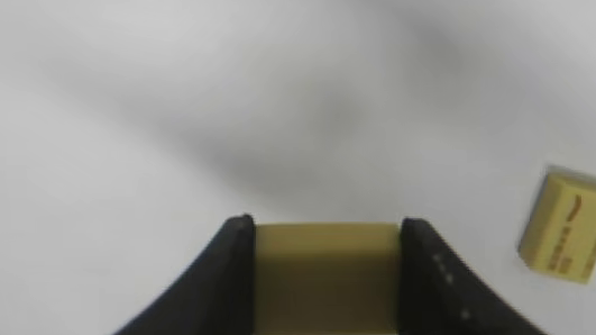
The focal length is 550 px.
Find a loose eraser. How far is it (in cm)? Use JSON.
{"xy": [567, 224], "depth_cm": 18.0}
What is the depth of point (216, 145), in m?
0.175
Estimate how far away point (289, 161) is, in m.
0.178
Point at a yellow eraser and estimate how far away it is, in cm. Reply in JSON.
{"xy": [326, 281], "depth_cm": 11.0}
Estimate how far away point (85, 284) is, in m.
0.186
